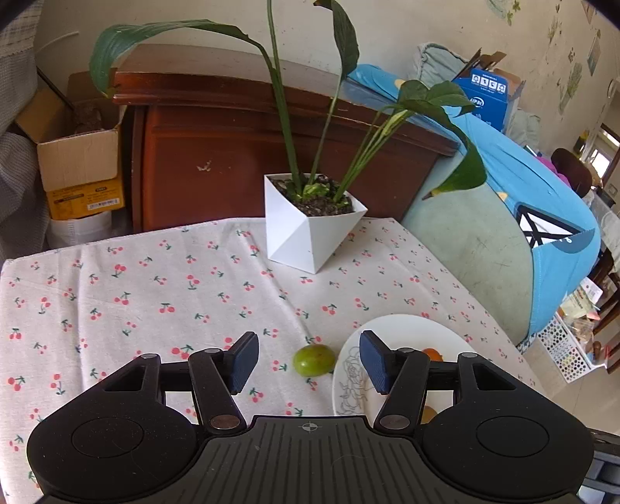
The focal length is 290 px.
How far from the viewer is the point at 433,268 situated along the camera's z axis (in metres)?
0.420

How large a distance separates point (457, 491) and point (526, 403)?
3.5 cm

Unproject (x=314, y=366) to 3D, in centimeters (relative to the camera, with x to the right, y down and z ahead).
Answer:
(0.2, 7.9, 22.2)

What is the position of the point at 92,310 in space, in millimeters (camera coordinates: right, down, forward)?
(-189, 36, 195)

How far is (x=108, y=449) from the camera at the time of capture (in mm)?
41

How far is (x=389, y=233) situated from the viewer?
45.3cm

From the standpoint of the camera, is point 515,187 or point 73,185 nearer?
point 73,185

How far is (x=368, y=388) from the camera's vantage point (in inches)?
9.22

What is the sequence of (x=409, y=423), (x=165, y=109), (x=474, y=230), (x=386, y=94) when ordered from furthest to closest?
(x=386, y=94)
(x=474, y=230)
(x=165, y=109)
(x=409, y=423)

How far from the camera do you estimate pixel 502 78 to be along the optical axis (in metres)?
0.389

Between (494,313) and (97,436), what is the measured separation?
0.509m

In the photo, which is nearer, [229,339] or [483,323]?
[229,339]

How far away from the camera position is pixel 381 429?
5.8cm

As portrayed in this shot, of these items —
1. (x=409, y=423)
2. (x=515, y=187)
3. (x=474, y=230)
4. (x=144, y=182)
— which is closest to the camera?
(x=409, y=423)

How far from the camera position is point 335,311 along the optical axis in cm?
29.8

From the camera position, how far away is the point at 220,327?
0.782 feet

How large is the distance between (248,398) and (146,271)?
15.5 centimetres

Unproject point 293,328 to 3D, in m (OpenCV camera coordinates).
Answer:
(-0.016, 0.055, 0.262)

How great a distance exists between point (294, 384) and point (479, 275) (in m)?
0.369

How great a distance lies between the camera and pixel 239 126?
0.818ft

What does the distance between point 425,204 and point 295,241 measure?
0.322 metres

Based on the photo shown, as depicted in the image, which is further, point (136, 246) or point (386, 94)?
point (386, 94)

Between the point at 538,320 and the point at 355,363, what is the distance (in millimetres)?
337
